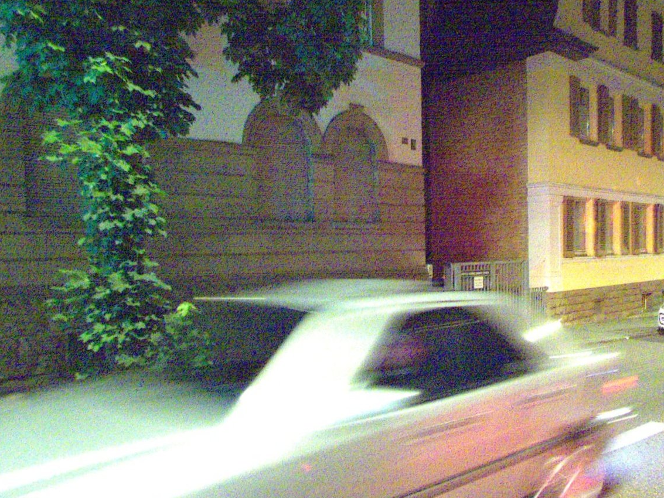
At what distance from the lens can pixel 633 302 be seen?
17559 millimetres

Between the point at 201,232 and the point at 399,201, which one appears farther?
the point at 399,201

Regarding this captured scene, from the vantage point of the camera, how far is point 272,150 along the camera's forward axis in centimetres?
941

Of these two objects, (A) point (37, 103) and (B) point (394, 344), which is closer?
(B) point (394, 344)

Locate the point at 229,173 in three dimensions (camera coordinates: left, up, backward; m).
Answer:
(1.53, 1.07, -8.68)

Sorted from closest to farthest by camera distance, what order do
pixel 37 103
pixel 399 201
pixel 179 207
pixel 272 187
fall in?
pixel 37 103 → pixel 179 207 → pixel 272 187 → pixel 399 201

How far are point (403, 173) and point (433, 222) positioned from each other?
21.9 ft

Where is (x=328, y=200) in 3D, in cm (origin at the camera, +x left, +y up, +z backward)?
(7, 78, -992)

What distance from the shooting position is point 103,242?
478 cm

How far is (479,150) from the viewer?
1626 cm

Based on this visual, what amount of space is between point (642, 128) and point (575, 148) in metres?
5.20

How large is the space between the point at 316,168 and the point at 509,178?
7.69m

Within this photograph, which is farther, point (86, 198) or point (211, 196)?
point (211, 196)

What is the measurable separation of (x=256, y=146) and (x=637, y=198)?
1371cm

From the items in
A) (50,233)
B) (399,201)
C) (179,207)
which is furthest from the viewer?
(399,201)

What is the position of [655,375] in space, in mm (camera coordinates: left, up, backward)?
(-4836, -1826, -8633)

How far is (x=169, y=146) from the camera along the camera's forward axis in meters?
8.10

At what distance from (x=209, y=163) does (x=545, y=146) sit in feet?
31.6

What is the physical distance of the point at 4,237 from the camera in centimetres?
676

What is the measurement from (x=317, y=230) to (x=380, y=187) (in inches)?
66.0

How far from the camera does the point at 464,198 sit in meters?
16.7

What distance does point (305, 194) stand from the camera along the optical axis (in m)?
9.81

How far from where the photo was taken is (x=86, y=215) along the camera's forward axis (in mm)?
4599
